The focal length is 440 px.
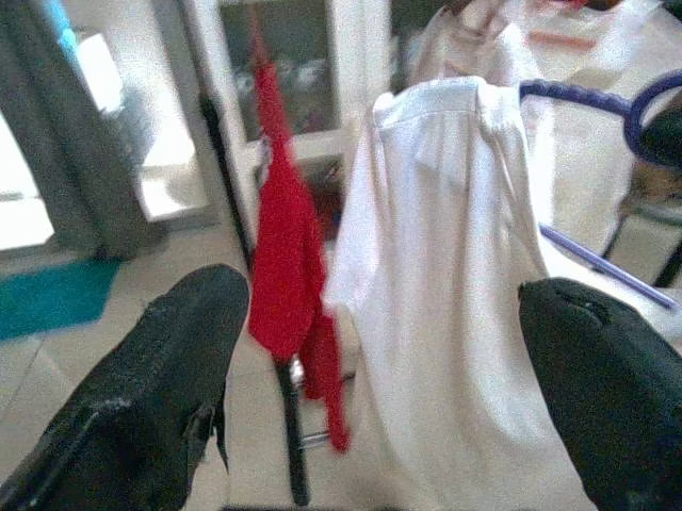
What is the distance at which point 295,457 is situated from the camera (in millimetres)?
860

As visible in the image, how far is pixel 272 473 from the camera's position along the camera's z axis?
0.87 m

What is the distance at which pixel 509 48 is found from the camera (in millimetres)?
526

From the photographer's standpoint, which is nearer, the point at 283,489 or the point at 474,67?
the point at 474,67

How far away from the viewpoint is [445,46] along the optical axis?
1.880 feet

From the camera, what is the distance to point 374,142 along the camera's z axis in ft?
1.04

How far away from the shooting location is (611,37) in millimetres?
516

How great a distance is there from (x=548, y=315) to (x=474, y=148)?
0.659ft

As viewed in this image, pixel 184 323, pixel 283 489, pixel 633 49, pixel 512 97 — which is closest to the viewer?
pixel 184 323

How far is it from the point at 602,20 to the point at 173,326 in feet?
2.11

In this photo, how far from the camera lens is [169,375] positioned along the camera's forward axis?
2.51 inches

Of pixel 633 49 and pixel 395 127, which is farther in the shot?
pixel 633 49

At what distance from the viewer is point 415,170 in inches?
12.19

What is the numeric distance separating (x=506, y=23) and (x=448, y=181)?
37.9 cm

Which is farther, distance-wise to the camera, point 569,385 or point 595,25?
point 595,25

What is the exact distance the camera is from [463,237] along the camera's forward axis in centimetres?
30.5

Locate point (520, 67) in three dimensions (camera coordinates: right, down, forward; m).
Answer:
(0.215, -0.234, 0.526)

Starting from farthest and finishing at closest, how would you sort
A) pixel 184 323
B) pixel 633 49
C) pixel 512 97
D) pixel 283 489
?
pixel 283 489 → pixel 633 49 → pixel 512 97 → pixel 184 323

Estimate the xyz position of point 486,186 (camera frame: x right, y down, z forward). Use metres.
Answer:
(0.090, -0.045, 0.275)

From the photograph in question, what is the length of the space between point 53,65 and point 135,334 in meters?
1.32

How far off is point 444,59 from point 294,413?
73.3 cm

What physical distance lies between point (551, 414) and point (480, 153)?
0.21m

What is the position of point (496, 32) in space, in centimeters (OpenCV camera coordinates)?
(19.0, -28.5, 54.0)
